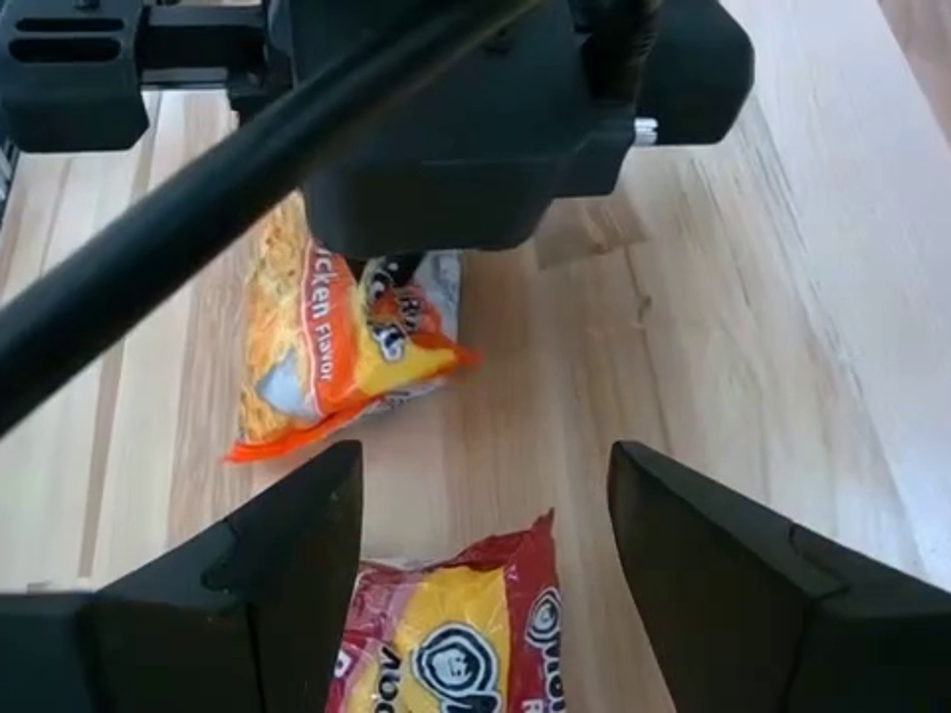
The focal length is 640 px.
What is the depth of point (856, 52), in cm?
21.8
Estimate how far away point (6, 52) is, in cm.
13.1
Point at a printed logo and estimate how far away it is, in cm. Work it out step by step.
Location: (454, 656)
Opposite edges: (413, 668), (496, 668)
Span in pixels = 496 - 413 = 83 px
Real span ≈ 2.2 cm
Distance from the camera = focal length · real span / span in pixels = 640 · 2.2 / 83 = 17.0 cm
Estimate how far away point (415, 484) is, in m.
0.23
